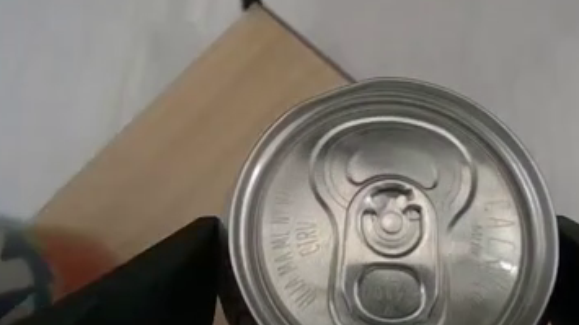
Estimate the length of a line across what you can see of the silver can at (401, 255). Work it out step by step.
Actual size ≈ 5.5 cm
Edges: (229, 243), (554, 267)
Size in pixels = √((554 - 229)² + (267 - 243)²) = 326 px
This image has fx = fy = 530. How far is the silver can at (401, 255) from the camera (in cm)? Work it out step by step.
Distance = focal length · actual size / size in pixels = 530 · 5.5 / 326 = 8.9 cm
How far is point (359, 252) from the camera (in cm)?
9.0
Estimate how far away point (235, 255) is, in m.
0.090
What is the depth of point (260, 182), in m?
0.095
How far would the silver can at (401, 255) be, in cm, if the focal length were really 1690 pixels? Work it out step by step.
Distance = focal length · actual size / size in pixels = 1690 · 5.5 / 326 = 28.5 cm
